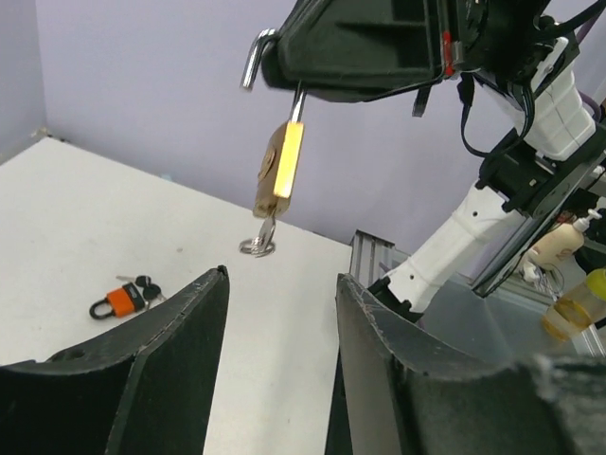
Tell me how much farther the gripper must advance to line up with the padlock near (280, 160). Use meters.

0.041

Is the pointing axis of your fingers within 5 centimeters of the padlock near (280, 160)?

yes

